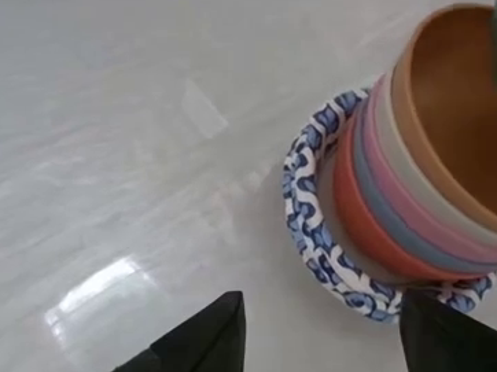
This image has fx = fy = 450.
Query: left or right to line up w/ the white blue-rimmed bowl at column 370, row 295? Reply in plain English.
Result: Relative to my fingers, the white blue-rimmed bowl at column 370, row 295 is on my right.
Query: How far past the fingertips, in the pointing direction, is the white blue-rimmed bowl at column 370, row 295? [mm] Reply in plain English.
Result: The along-axis distance from the fingertips to the white blue-rimmed bowl at column 370, row 295 works out to 110 millimetres.
